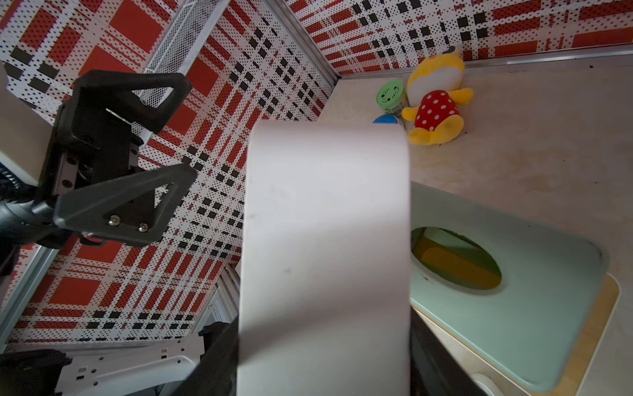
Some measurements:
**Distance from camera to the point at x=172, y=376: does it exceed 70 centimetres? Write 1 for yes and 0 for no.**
0

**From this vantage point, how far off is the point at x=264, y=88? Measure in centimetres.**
70.1 centimetres

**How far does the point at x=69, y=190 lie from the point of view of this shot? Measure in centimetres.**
15.5 centimetres

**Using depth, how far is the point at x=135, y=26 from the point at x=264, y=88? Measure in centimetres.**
31.9 centimetres

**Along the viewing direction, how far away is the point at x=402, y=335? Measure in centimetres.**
7.3 centimetres

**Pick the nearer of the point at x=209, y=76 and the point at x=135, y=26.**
The point at x=135, y=26

